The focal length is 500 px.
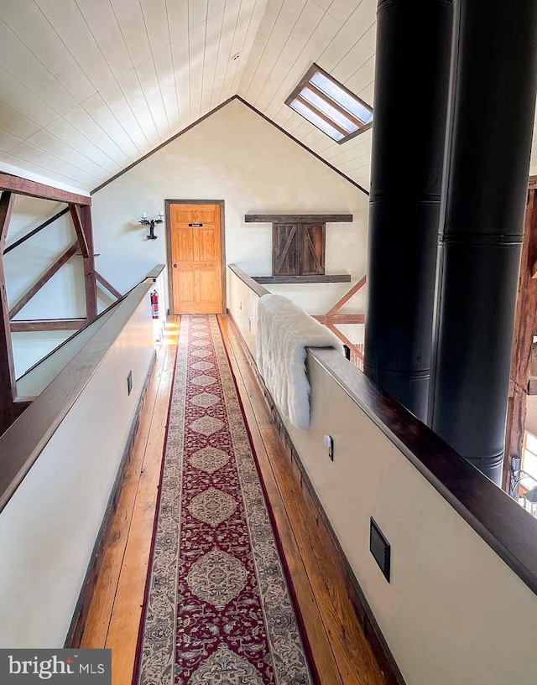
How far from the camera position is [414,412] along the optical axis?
2227mm

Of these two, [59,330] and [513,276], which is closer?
[513,276]

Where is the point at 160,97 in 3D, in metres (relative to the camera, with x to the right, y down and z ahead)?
(-1.10, -2.51, 5.16)

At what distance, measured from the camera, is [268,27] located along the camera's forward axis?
486 cm

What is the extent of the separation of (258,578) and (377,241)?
4.78ft

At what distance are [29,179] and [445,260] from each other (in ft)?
14.6

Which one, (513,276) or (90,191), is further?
(90,191)

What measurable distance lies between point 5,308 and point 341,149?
5.02 metres

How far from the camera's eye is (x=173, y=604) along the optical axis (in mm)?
1854

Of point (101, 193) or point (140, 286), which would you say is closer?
point (140, 286)

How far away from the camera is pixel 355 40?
4.23 m

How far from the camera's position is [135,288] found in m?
4.88

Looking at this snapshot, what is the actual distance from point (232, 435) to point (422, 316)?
1.66 meters

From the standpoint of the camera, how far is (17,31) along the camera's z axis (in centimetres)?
252

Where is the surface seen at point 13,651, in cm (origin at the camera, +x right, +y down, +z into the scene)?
(-58, 71, 115)

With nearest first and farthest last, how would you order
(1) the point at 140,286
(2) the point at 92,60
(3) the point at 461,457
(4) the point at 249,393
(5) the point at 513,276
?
(3) the point at 461,457 < (5) the point at 513,276 < (2) the point at 92,60 < (4) the point at 249,393 < (1) the point at 140,286

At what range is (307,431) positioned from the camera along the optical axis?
97.1 inches

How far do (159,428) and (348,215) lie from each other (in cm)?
593

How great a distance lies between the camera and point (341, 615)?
1.77 metres

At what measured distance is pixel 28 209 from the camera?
7.26m

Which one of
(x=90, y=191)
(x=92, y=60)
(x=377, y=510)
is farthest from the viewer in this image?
(x=90, y=191)

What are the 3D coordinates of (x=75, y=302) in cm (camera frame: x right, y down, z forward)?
(-301, -63, 783)

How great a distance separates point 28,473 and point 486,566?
105cm
